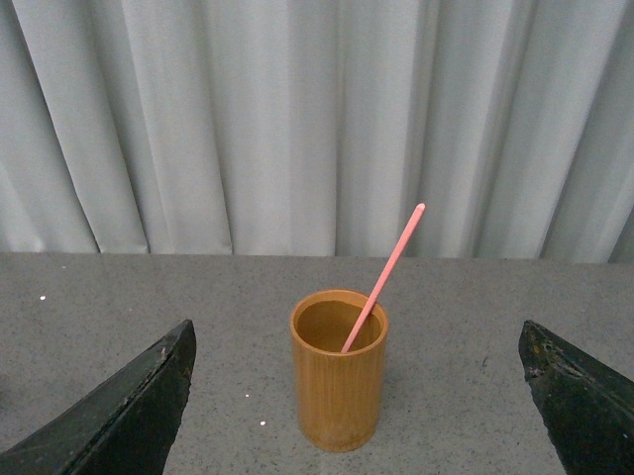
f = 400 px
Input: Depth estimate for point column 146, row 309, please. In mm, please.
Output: 536 mm
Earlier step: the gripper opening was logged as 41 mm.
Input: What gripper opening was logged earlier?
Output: 41 mm
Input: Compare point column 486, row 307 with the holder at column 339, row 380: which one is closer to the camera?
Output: The holder at column 339, row 380
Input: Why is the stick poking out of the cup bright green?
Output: It's pink, not green.
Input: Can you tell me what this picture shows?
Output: A brown cup with a pink stick leaning in it stands on a speckled grey surface in front of a pale curtain, with dark gripper fingers at both sides.
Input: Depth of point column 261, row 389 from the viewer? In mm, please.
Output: 422 mm
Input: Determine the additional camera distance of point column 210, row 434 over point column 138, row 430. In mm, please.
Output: 304 mm
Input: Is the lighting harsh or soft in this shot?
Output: Soft and fairly even.
